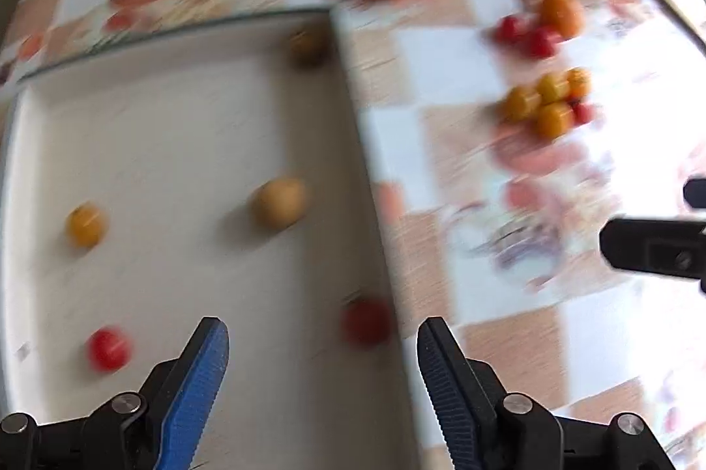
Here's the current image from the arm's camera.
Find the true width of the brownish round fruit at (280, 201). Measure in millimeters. Looks like 28mm.
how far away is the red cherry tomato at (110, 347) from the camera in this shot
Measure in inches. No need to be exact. About 7in.
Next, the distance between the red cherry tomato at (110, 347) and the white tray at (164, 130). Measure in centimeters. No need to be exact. I get 13cm.
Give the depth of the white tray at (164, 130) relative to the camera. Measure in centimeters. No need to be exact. I'd say 22cm.
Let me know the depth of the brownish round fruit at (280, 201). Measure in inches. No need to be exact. Approximately 7in.
